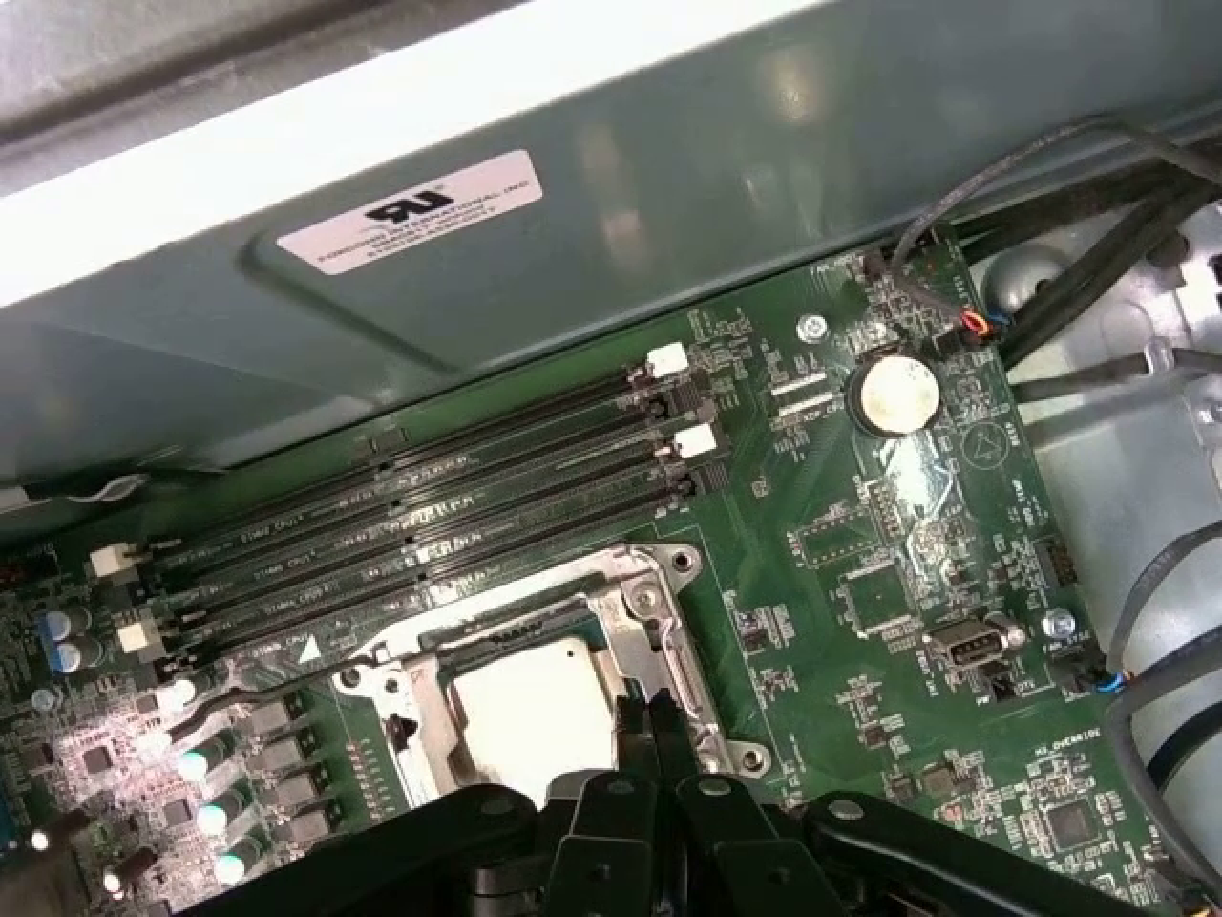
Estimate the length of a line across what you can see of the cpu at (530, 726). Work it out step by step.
True size ≈ 3.8 cm
Edges: (470, 752), (606, 696)
Size in the image = √((606 − 470)² + (752 − 696)²) = 147 px
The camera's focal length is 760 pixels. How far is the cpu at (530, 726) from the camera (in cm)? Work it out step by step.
Distance = focal length × true size ÷ size in the image = 760 × 3.8 ÷ 147 = 19.6 cm
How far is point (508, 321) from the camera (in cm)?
16.1
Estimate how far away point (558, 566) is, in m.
0.201
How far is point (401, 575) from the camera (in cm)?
20.3
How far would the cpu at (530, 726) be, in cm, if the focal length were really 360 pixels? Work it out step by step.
Distance = focal length × true size ÷ size in the image = 360 × 3.8 ÷ 147 = 9.3 cm
